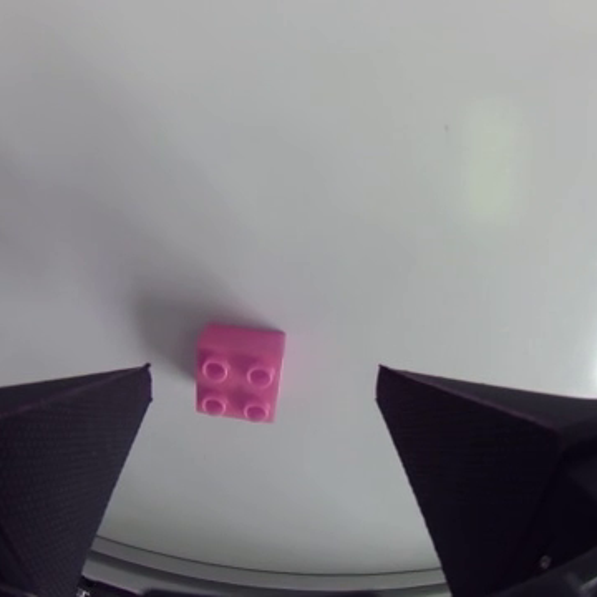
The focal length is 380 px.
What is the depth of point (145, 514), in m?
0.190
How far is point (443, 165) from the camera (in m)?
0.124
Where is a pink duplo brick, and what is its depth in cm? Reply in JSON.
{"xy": [241, 350], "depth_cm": 13.5}
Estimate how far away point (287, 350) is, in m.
0.150
